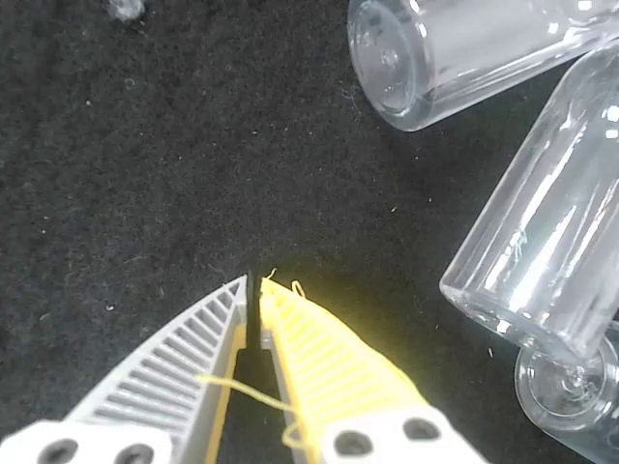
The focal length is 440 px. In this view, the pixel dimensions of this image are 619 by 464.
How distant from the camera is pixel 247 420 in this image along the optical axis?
131 millimetres

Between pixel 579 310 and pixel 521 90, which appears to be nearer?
pixel 579 310

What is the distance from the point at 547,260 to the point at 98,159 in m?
0.13

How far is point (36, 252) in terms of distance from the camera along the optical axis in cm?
12.5

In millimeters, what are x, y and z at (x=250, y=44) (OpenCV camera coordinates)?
(-15, -56, 136)

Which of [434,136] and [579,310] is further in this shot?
[434,136]

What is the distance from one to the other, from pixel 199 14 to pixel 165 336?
0.10 m

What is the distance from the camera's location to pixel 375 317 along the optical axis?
0.456 ft

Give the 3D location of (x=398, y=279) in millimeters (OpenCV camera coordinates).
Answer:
(32, 17, 141)

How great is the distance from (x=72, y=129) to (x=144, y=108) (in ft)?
0.07

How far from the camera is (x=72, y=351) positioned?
0.12 metres

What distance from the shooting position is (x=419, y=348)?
5.55 inches

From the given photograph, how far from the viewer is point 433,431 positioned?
7.2 cm

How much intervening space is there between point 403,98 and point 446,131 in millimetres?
30

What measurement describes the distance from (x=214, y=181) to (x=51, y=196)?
1.80 inches

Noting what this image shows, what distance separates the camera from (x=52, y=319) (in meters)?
0.12

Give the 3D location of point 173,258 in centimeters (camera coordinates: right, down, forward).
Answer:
(-3.7, 1.0, 13.0)

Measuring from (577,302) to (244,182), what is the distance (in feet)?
0.31

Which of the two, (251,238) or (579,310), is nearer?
(579,310)

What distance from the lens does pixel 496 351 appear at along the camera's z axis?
145 millimetres

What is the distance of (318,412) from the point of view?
8.1 centimetres
